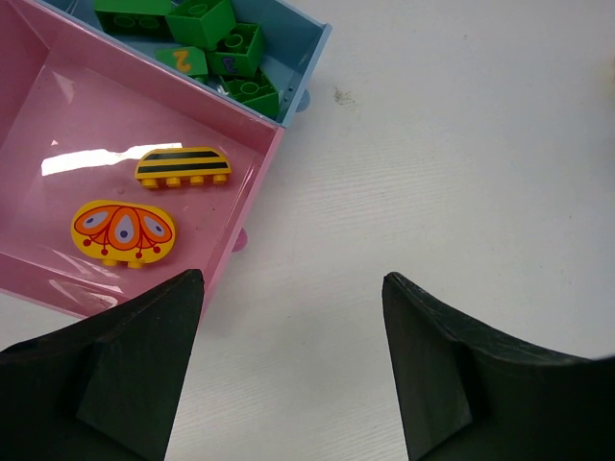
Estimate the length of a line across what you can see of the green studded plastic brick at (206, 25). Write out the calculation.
Actual span ≈ 4.3 cm
Edges: (168, 25), (234, 25)
Span in pixels = 234 − 168 = 66 px
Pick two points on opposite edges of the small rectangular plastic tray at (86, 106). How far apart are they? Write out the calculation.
Actual span ≈ 14.8 cm
Edges: (39, 302), (144, 59)
Span in pixels = √((144 − 39)² + (302 − 59)²) = 265 px
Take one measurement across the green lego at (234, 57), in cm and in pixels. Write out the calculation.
Actual span ≈ 3.6 cm
Edges: (233, 76), (237, 25)
Span in pixels = √((237 − 233)² + (76 − 25)²) = 51 px
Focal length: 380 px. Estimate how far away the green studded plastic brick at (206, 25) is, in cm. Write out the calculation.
Distance from the camera = focal length × actual span ÷ span in pixels = 380 × 4.3 ÷ 66 = 24.8 cm
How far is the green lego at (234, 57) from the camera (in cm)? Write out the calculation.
Distance from the camera = focal length × actual span ÷ span in pixels = 380 × 3.6 ÷ 51 = 26.8 cm
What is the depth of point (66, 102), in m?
0.26
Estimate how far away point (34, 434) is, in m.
0.06
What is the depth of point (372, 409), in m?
0.33
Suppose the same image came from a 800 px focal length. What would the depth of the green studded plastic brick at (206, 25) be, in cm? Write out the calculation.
Distance from the camera = focal length × actual span ÷ span in pixels = 800 × 4.3 ÷ 66 = 52.1 cm
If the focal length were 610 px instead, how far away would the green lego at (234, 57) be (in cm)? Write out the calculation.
Distance from the camera = focal length × actual span ÷ span in pixels = 610 × 3.6 ÷ 51 = 43.1 cm
